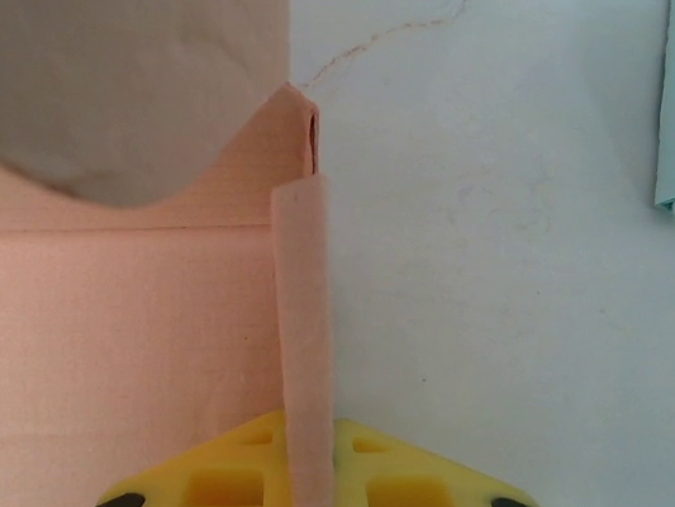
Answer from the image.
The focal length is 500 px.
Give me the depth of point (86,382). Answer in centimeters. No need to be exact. 9 centimeters
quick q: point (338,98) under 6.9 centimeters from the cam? nope
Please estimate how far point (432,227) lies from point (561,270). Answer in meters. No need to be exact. 0.03 meters
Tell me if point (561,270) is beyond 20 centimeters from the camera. nope
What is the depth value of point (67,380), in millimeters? 87 millimeters
